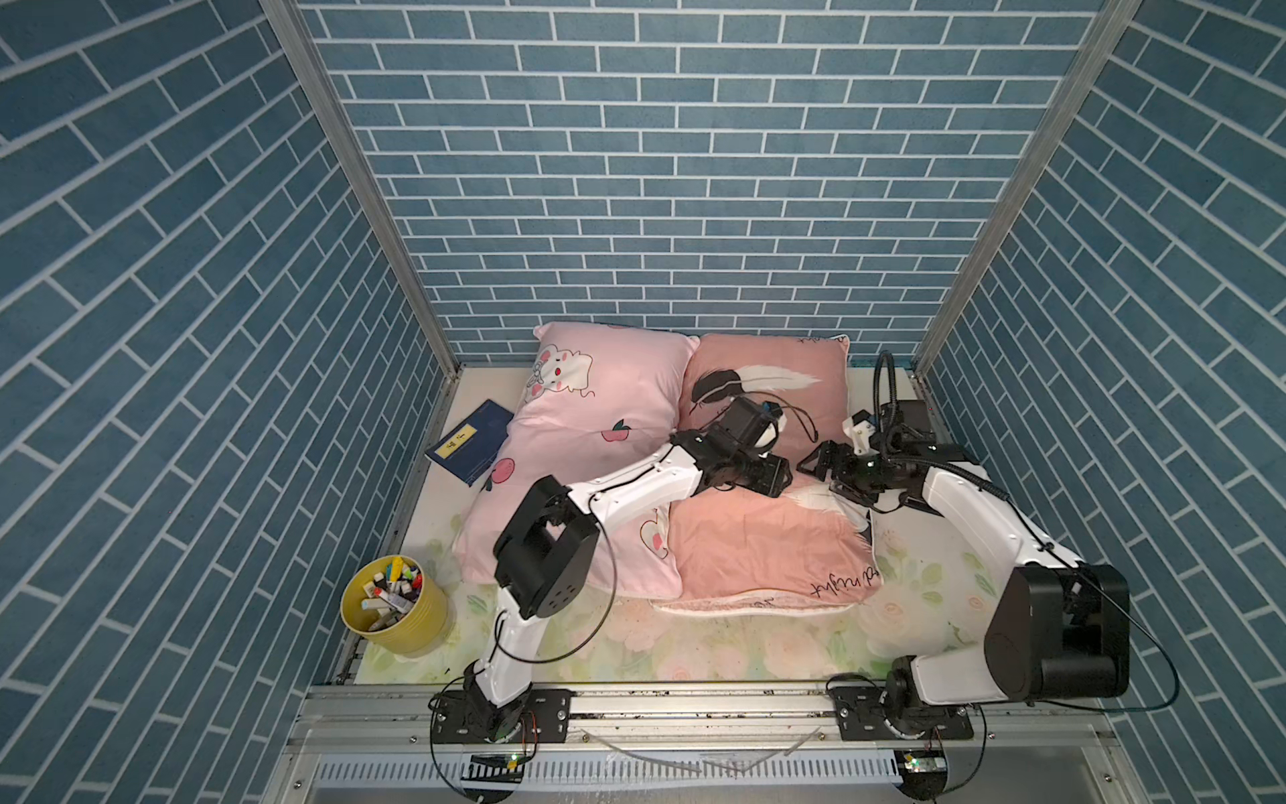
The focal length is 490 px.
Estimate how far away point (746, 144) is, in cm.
86.6
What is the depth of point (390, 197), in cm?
93.9
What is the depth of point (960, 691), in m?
0.568
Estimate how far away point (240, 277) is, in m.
0.647
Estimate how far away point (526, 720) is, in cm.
74.1
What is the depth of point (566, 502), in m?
0.534
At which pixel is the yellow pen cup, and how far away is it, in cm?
(392, 601), 73.2 cm
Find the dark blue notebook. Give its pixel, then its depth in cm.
(470, 450), 106.1 cm
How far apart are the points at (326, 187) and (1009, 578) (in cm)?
108.3
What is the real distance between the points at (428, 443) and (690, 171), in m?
0.825
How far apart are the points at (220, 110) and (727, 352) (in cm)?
91.2
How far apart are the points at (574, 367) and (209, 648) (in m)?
0.685
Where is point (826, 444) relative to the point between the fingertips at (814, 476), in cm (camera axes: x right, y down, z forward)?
-0.3, -6.3, -7.7
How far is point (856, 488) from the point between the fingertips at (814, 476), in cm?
10.4
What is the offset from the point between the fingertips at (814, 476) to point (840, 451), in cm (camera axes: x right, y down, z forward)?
1.4, -5.3, -9.7
